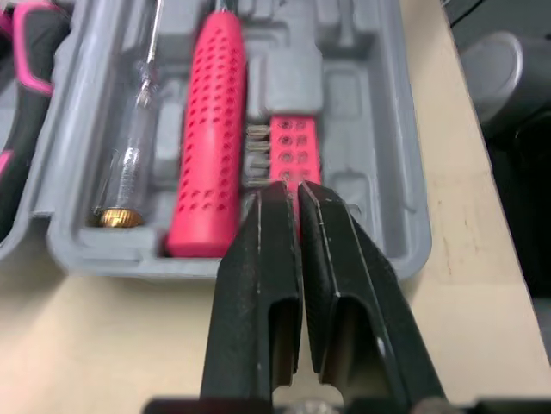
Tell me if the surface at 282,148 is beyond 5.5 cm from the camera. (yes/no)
yes
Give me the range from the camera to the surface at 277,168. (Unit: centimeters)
Estimated at 11.5 cm.
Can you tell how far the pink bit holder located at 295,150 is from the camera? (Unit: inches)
4.6 in, roughly.
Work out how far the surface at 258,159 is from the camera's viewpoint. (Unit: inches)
Looks like 4.7 in.
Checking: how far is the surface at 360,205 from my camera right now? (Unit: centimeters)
I'd estimate 13.0 cm.
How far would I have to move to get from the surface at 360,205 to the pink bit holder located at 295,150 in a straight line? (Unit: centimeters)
It's about 3.4 cm.
